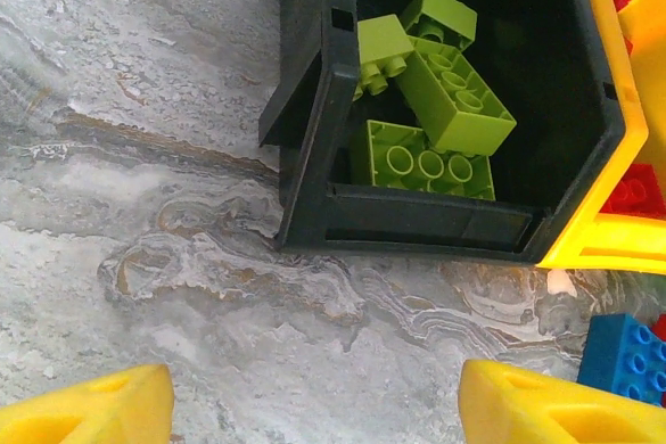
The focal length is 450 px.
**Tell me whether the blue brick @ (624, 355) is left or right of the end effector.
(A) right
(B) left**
(A) right

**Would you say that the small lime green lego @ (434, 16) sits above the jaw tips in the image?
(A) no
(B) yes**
(B) yes

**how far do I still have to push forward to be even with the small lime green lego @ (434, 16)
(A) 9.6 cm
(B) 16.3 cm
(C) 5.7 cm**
(B) 16.3 cm

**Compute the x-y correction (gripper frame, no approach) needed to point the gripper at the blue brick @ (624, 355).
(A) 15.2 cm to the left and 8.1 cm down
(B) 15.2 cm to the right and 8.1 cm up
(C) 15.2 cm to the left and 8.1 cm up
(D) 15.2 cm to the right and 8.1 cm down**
(D) 15.2 cm to the right and 8.1 cm down

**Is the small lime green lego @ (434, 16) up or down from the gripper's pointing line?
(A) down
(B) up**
(B) up

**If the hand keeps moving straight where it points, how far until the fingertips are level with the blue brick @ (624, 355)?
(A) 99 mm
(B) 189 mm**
(A) 99 mm

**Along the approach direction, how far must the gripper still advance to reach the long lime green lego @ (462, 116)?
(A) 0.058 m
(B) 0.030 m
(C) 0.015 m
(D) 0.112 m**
(D) 0.112 m

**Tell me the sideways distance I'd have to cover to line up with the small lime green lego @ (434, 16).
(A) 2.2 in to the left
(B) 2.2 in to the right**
(B) 2.2 in to the right

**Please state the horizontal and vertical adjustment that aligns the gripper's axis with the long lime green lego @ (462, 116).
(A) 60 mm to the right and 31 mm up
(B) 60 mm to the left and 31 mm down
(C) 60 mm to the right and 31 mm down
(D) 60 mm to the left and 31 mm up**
(A) 60 mm to the right and 31 mm up

